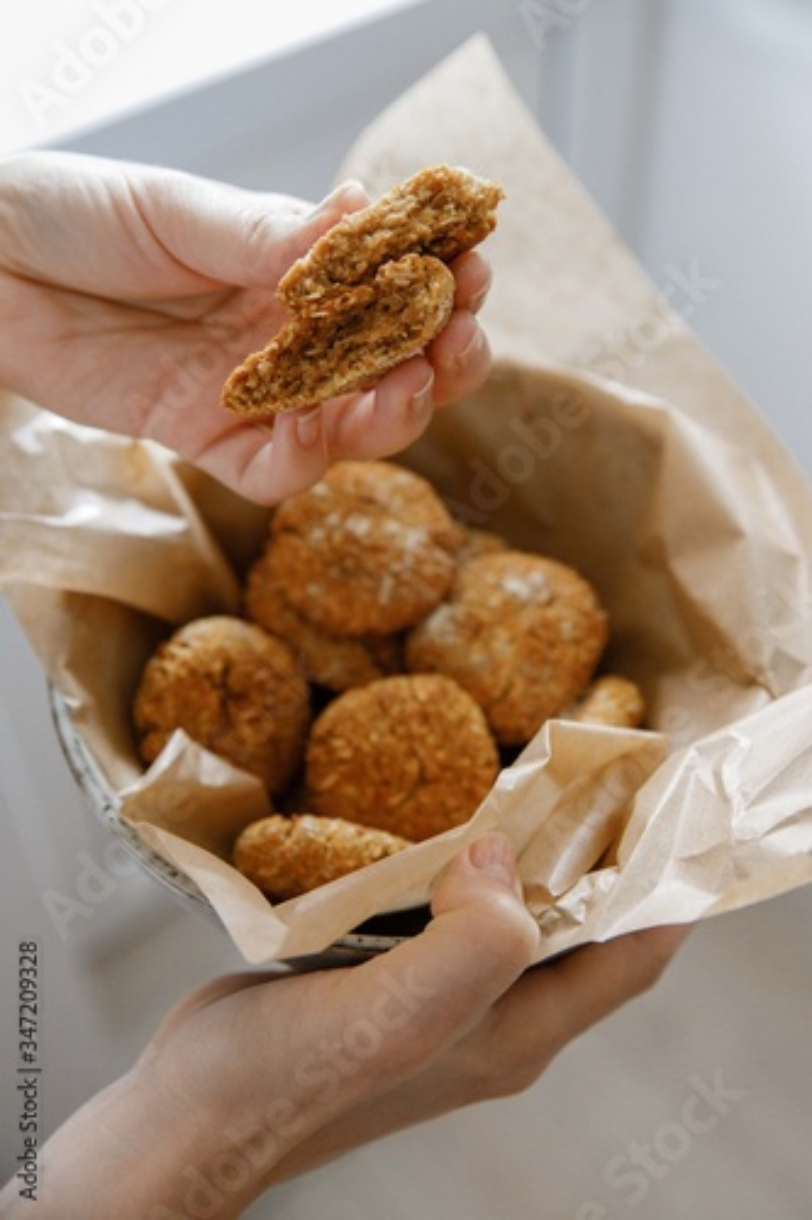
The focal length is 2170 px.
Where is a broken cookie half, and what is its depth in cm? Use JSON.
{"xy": [366, 294], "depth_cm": 48.9}
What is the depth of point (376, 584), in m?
0.599
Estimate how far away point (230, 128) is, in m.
0.674
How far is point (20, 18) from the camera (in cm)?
70.0
